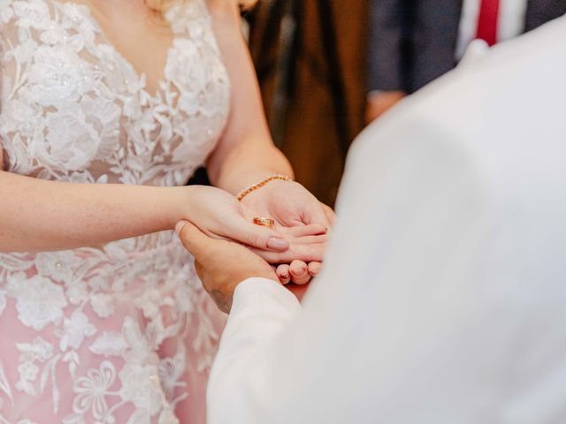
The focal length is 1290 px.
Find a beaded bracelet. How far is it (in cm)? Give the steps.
Location: (262, 185)
Edge pixels: (236, 196), (286, 175)
Size in pixels = √((286 − 236)² + (196 − 175)²) = 54 px
True size ≈ 5.7 cm
Depth = focal length × true size ÷ size in pixels = 1290 × 5.7 ÷ 54 = 136.2 cm
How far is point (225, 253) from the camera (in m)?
1.202
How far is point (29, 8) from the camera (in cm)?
124.2
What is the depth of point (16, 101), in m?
1.232
